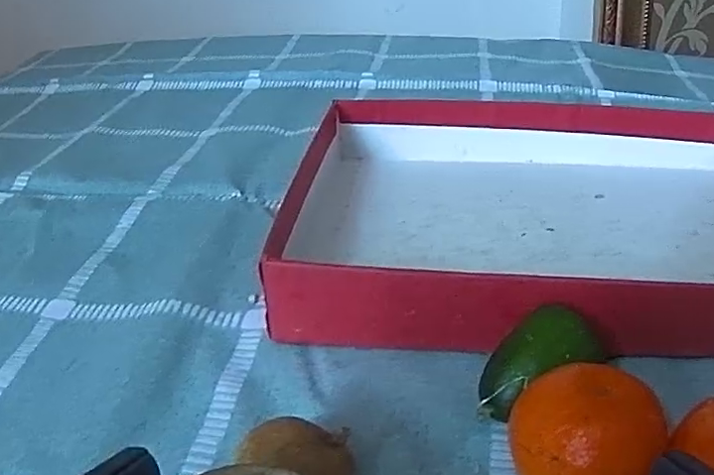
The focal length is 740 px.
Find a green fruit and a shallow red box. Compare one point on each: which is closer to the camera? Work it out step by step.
Green fruit: pixel (550, 338), depth ≈ 22.2 cm
Shallow red box: pixel (428, 222), depth ≈ 34.4 cm
Comparison: 22.2 < 34.4
Closer to the camera: green fruit
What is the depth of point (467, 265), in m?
0.311
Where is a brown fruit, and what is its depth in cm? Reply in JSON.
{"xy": [296, 445], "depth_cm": 18.9}
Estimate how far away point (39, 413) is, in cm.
22.6
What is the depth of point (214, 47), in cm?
67.4
